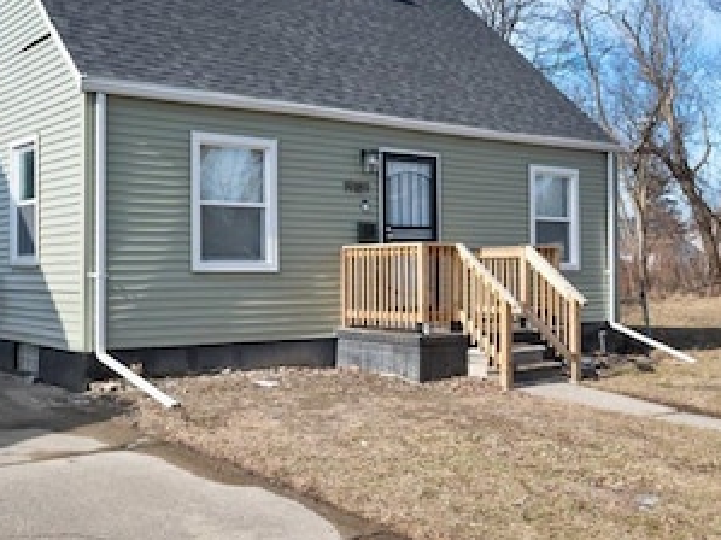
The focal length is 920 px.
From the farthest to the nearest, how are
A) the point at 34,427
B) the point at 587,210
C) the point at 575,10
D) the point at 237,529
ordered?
the point at 575,10 → the point at 587,210 → the point at 34,427 → the point at 237,529

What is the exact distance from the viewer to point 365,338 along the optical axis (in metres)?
10.6

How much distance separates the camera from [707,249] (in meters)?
30.2

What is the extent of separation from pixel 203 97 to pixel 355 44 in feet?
11.6

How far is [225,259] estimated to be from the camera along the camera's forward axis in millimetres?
10407

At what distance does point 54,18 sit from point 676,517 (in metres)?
8.08

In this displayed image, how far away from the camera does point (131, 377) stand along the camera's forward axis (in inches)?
354

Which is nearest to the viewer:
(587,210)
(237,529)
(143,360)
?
(237,529)

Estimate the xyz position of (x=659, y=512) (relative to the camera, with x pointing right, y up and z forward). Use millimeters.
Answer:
(1650, -1331, 5093)

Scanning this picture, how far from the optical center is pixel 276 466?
6.20 m

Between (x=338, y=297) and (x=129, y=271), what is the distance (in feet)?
8.79

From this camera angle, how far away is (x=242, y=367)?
1038 cm

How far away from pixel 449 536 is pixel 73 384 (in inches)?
237

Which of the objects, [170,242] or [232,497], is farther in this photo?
[170,242]

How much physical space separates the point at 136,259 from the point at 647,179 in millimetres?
25236

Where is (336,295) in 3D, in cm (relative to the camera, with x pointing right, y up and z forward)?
(-29, -30, 1123)

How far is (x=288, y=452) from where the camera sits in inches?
257

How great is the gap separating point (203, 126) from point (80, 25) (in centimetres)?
170

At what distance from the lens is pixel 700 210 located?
2991 cm

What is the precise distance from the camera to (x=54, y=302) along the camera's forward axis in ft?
33.1

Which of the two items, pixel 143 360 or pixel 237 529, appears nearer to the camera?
pixel 237 529

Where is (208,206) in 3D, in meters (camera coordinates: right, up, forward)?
(-1.69, 0.72, 10.30)
